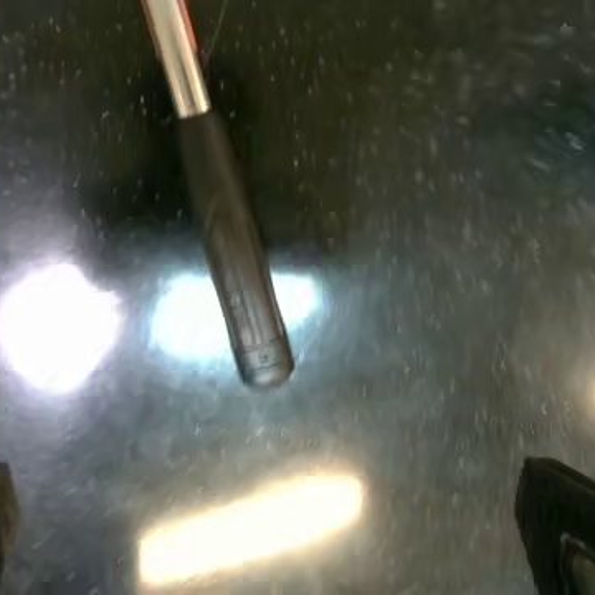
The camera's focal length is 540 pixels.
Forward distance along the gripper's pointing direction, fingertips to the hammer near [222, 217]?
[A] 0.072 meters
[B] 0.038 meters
A
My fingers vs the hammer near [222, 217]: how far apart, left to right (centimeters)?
left 1.8 centimeters
